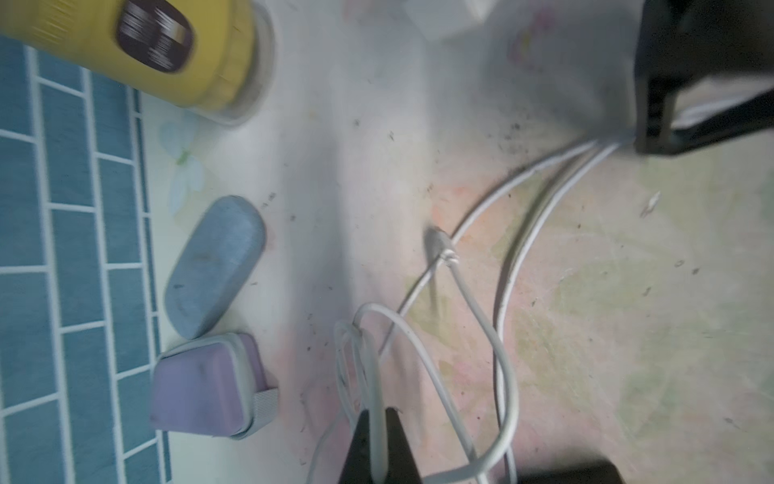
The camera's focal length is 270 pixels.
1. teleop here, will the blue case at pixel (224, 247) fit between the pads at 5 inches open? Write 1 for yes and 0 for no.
1
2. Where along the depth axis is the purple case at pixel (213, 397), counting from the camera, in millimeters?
Around 219 millimeters.
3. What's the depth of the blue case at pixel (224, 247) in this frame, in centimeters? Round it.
Around 23 centimeters.
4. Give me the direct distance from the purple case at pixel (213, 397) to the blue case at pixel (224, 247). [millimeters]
Around 114 millimeters.
